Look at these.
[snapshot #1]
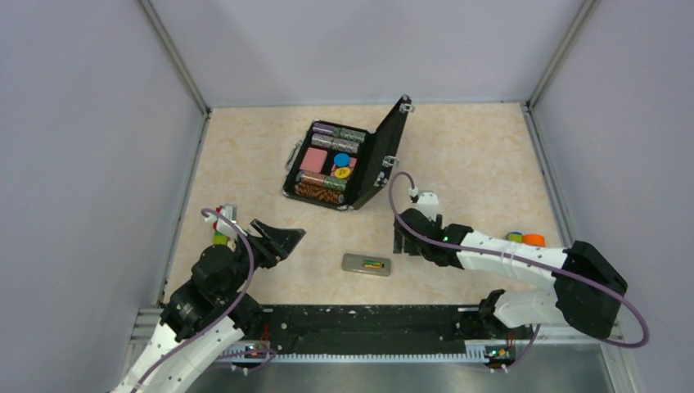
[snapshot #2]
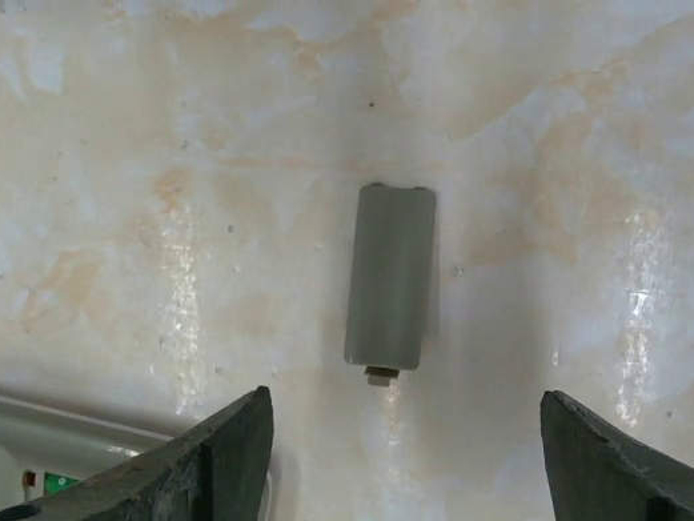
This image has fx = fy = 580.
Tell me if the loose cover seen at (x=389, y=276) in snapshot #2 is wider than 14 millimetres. Yes.
